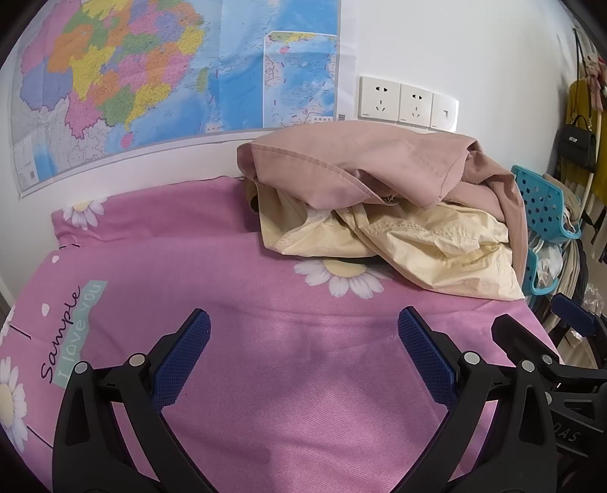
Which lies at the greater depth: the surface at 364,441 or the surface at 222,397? the surface at 222,397
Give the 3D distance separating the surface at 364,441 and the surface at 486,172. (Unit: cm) around 40.2 cm
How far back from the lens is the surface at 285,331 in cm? around 22.5 cm
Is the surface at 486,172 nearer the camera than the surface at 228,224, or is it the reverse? the surface at 486,172
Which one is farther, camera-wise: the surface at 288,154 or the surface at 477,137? the surface at 477,137
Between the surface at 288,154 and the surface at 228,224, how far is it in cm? around 24.2 cm
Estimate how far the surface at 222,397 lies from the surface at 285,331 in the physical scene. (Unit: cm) around 9.3 cm
